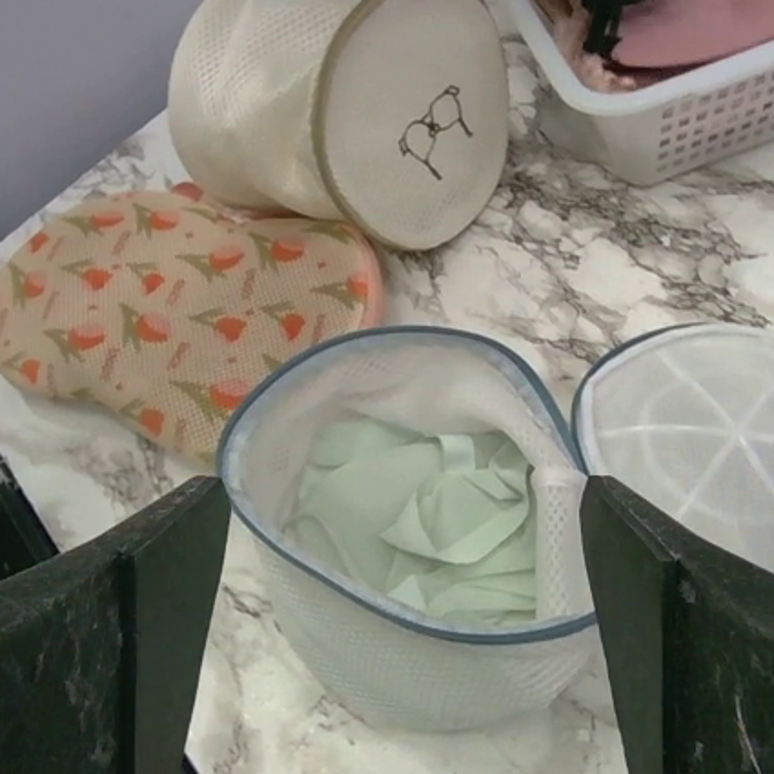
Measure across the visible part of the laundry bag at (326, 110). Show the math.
Real size ≈ 21.4 cm
Edges: (170, 110), (507, 110)
Size in pixels = 507 − 170 = 337 px
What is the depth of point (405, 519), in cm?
38.7
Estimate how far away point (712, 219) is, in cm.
48.5
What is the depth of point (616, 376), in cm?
41.6
